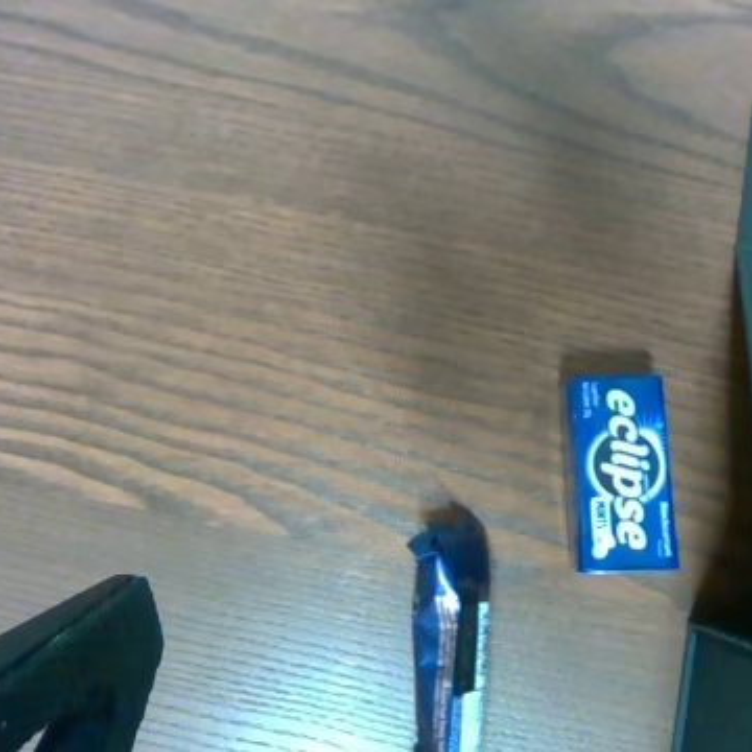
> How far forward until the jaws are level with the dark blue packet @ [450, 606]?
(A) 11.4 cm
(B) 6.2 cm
(A)
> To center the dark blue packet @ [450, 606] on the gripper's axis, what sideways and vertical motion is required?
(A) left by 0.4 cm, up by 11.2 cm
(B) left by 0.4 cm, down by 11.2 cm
(B)
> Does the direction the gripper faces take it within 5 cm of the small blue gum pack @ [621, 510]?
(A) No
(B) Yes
(A)
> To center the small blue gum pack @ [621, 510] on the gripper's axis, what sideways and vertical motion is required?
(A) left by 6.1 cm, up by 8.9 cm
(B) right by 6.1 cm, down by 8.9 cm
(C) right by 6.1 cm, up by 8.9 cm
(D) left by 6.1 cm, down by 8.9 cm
(B)
